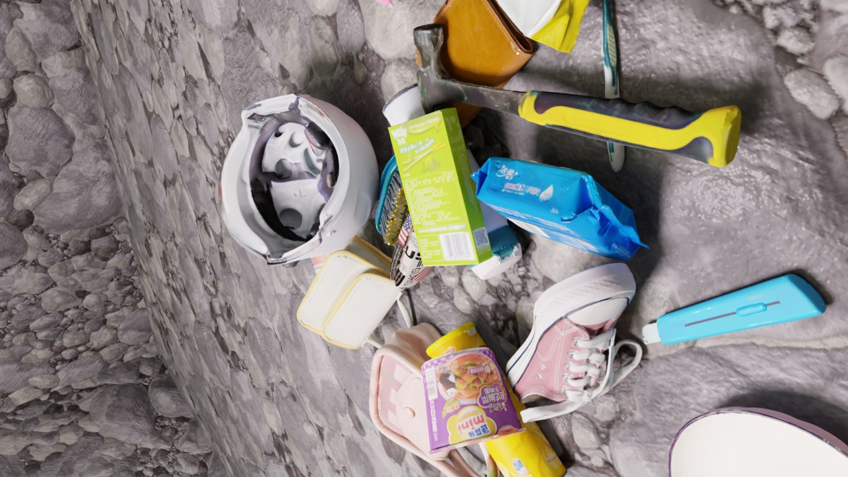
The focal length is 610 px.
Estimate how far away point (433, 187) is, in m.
0.616
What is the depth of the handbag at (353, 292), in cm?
90.3
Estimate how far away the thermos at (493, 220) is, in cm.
67.8
